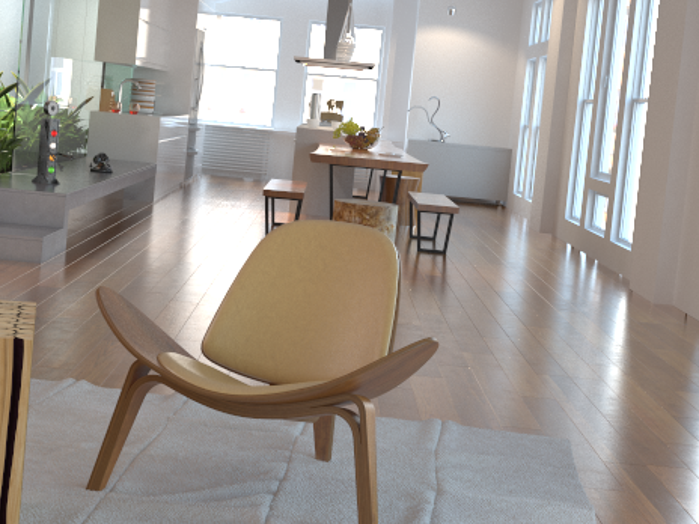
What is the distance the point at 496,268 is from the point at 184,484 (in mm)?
6318

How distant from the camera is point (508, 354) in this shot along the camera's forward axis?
627 cm

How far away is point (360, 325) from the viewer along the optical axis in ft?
12.3

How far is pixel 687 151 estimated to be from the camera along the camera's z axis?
8566 millimetres

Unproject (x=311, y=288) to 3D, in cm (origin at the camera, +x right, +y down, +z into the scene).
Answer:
(-11, 8, 386)

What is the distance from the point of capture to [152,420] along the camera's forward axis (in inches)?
170

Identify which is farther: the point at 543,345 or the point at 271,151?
the point at 271,151

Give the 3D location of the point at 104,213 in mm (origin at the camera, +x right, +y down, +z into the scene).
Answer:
(-2054, -411, 11125)

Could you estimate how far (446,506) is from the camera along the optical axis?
371cm

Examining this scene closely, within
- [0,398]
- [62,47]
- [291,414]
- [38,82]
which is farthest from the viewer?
[62,47]

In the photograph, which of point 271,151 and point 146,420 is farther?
point 271,151

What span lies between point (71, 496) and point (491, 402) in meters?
2.14

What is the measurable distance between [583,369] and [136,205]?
268 inches

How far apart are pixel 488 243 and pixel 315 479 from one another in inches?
317

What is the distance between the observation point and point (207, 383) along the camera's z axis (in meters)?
3.31

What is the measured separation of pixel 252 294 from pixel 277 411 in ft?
1.88

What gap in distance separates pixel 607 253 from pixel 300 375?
732 cm

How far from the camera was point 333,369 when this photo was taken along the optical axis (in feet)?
12.2

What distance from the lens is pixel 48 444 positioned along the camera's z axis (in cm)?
391

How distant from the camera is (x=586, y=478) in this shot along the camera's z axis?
166 inches

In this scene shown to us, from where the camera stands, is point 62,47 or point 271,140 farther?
point 271,140

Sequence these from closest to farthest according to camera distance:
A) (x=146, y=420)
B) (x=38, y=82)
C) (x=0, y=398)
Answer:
1. (x=0, y=398)
2. (x=146, y=420)
3. (x=38, y=82)

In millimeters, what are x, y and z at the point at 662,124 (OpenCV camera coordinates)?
(2050, -908, 8837)
